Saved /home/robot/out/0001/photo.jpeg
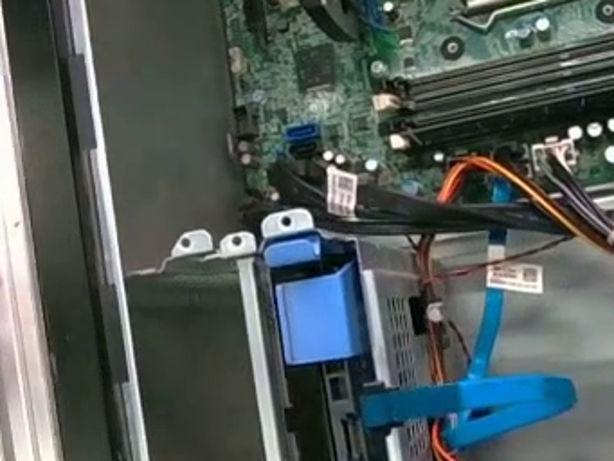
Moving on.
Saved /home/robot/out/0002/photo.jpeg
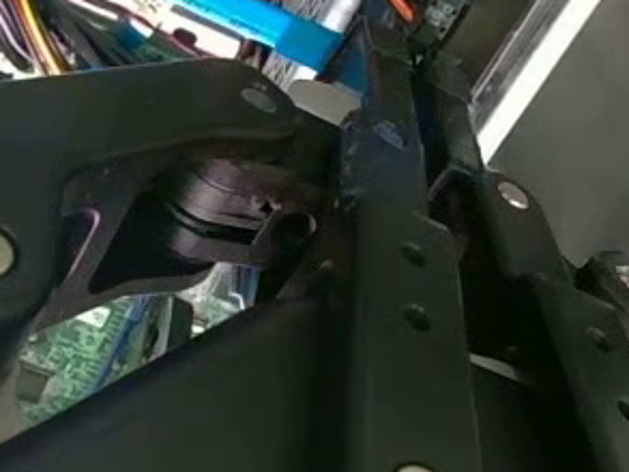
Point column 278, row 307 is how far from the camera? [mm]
90

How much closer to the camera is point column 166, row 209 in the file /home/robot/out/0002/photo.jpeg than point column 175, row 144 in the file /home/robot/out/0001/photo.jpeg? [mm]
208

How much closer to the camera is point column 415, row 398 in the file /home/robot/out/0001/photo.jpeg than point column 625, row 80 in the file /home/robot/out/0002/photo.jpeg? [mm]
61

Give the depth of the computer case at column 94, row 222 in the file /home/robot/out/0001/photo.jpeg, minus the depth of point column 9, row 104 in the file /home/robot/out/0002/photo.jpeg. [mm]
153

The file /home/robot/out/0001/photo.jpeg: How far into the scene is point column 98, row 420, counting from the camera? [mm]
230

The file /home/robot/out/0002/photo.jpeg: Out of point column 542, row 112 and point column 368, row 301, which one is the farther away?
point column 542, row 112

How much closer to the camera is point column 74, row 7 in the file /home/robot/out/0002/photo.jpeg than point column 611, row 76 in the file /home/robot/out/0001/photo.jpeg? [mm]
70

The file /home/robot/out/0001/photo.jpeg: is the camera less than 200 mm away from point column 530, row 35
No

